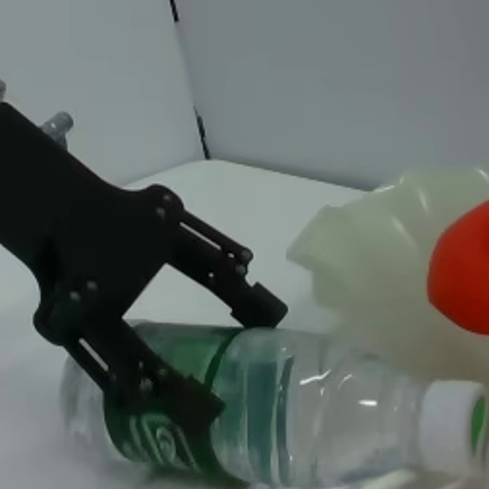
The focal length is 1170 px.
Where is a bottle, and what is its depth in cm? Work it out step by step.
Pixel: (317, 418)
Edge pixels: (266, 488), (284, 331)
Size in pixels = √((284 - 266)² + (488 - 331)²) = 158 px
Physical size ≈ 6.1 cm
Distance from the camera = focal length · physical size / size in pixels = 1170 · 6.1 / 158 = 45.2 cm
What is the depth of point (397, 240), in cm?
61.0
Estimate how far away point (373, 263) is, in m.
0.59
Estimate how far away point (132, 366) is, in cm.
42.8
